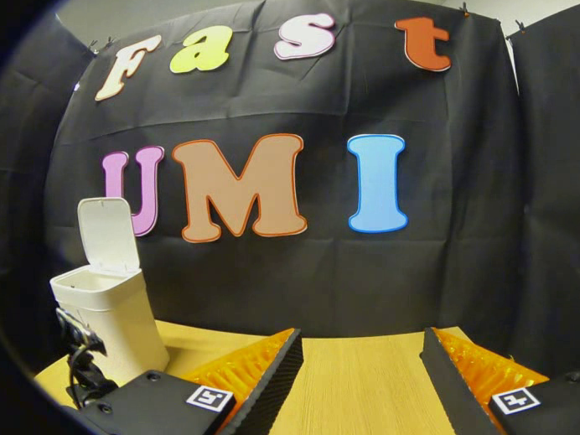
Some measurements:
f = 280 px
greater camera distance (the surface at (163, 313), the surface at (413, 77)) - The surface at (163, 313).
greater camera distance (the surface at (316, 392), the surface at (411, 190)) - The surface at (411, 190).
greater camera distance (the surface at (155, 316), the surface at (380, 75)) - The surface at (155, 316).
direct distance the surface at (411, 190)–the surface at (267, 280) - 472 millimetres.
